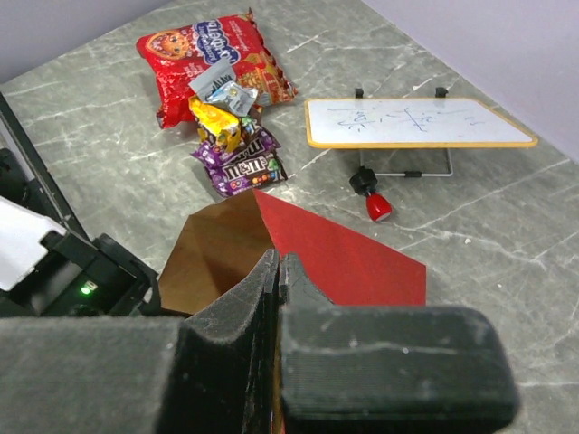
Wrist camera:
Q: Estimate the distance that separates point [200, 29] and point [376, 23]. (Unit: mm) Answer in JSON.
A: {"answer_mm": 362}
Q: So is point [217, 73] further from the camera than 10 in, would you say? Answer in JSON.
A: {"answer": true}
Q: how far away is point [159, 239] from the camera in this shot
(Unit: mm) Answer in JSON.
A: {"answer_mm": 541}
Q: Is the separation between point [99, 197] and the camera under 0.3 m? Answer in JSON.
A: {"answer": false}
